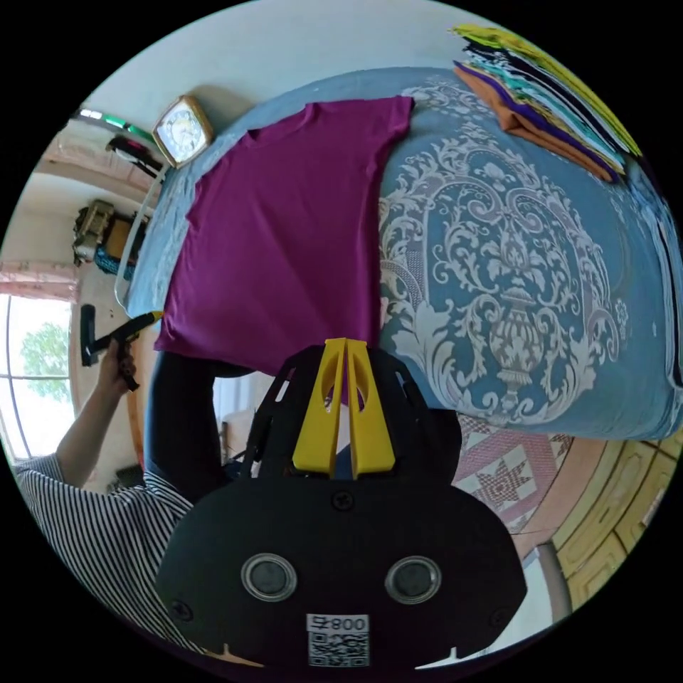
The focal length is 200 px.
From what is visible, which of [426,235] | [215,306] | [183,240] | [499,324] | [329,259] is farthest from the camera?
[183,240]

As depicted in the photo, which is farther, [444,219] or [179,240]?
[179,240]

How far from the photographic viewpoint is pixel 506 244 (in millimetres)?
264

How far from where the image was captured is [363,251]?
1.132 feet

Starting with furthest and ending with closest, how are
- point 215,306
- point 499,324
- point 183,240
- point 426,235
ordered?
point 183,240 > point 215,306 > point 426,235 > point 499,324

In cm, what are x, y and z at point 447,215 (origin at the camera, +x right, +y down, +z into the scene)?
(19.7, -25.1, 30.4)

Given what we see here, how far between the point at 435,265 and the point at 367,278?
0.12 meters

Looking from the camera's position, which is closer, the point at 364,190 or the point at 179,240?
the point at 364,190

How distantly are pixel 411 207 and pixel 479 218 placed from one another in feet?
0.45

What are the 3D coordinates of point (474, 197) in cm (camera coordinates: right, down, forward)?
(26.2, -30.1, 28.3)

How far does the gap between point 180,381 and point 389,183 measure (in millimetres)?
813

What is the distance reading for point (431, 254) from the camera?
0.31 metres

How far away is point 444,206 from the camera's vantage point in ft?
1.00

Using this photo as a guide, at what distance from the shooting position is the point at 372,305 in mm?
329

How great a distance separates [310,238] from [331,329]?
21.4 cm

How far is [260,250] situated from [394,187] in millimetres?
353

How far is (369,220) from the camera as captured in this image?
34.7cm

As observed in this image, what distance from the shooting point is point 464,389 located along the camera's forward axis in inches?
10.84

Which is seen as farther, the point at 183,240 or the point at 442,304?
the point at 183,240

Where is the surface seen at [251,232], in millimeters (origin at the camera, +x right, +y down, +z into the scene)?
(-258, -322, 471)

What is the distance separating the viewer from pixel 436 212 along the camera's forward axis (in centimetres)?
31.1

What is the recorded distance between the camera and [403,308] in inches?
12.69

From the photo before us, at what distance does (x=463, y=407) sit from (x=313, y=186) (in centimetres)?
59.1
